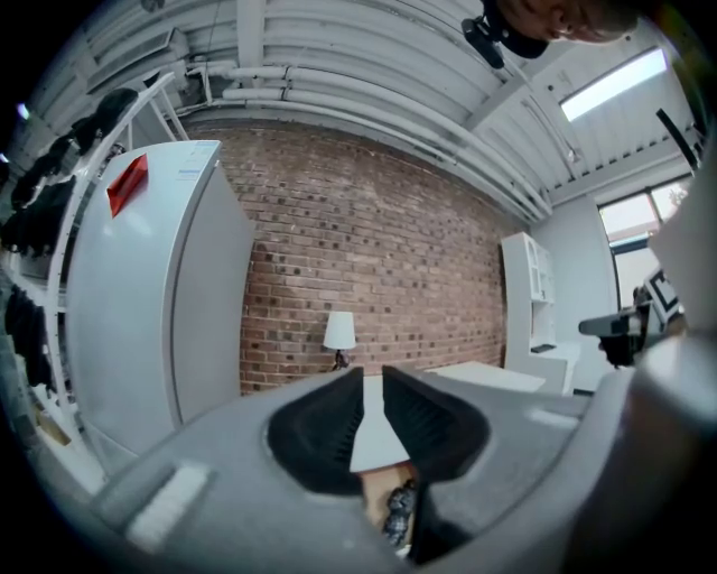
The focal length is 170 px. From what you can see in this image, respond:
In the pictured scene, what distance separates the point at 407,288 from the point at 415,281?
3.12 inches

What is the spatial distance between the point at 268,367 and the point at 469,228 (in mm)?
1874

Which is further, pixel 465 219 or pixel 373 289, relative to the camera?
pixel 465 219

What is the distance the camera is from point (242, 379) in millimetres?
710

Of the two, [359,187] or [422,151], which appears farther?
[422,151]

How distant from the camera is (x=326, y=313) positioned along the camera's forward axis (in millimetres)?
907

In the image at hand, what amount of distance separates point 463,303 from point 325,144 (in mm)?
1634

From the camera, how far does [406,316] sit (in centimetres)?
106.1

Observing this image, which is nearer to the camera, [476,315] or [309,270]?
[309,270]

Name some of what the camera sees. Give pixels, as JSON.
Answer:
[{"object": "umbrella", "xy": [401, 509]}]

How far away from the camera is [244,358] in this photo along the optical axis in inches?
28.89

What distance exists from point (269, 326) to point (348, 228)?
728 millimetres

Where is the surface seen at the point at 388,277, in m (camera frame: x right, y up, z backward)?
(0.140, 0.031, -1.055)

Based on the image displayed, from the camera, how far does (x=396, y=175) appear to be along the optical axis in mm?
1192

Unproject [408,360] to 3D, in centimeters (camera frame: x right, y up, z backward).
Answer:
(27.7, -51.0, -102.7)

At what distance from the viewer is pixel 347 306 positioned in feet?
3.12

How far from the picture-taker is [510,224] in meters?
1.71

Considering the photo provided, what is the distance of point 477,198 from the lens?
4.997 feet
